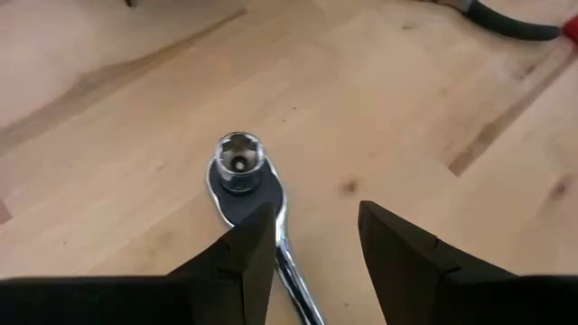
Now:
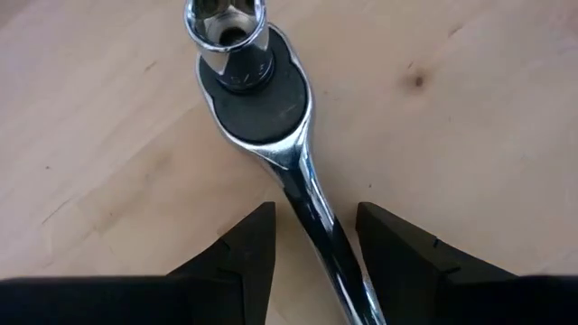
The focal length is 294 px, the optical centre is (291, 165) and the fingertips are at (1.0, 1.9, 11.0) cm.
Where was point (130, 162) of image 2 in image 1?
[137, 239]
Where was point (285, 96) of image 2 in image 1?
[268, 196]
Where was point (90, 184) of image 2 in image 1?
[101, 257]
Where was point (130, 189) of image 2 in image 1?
[136, 259]
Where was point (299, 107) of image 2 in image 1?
[277, 203]
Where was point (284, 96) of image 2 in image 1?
[267, 196]
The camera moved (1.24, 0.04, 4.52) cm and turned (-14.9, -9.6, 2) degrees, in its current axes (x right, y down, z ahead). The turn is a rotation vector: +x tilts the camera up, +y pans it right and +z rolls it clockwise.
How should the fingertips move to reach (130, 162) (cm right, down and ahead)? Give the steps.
In image 1: (137, 239)
Lens distortion: small
Without the rotation = (137, 239) rotated by (14.9, 9.6, -2) degrees = (200, 163)
Disparity in x = 200 - 130 = 70 px
Pixels from centre = 200 - 291 = -91 px
Depth = (focal length * move right - pixels from centre * move ahead) / disparity = (294 * 1.24 - (-91) * 4.52) / 70 = (364.56 - (-411.32)) / 70 = 775.88 / 70 = 11.1 cm
Right of the camera = (x - centre x) * depth / focal length = (130 - 291) * 11.1 / 294 = -6.1 cm
Down from the camera = (y - centre y) * depth / focal length = (162 - 165) * 11.1 / 294 = -0.1 cm
From the fingertips = (right, down, depth) - fingertips = (-6.1, -0.1, 11.1) - (1.0, 1.9, 11.0) = (-7.1, -2.0, 0.1) cm
Between the fingers? no
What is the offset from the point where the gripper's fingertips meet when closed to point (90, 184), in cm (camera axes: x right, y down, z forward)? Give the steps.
In image 1: (101, 257)
Lens distortion: small
Without the rotation = (101, 257) rotated by (14.9, 9.6, -2) degrees = (173, 178)
Disparity in x = 173 - 90 = 83 px
Pixels from centre = 173 - 291 = -118 px
Depth = (focal length * move right - pixels from centre * move ahead) / disparity = (294 * 1.24 - (-118) * 4.52) / 83 = (364.56 - (-533.36)) / 83 = 897.92 / 83 = 10.8 cm
Right of the camera = (x - centre x) * depth / focal length = (90 - 291) * 10.8 / 294 = -7.4 cm
Down from the camera = (y - centre y) * depth / focal length = (184 - 165) * 10.8 / 294 = 0.7 cm
From the fingertips = (right, down, depth) - fingertips = (-7.4, 0.7, 10.8) - (1.0, 1.9, 11.0) = (-8.4, -1.2, -0.2) cm
Between the fingers? no
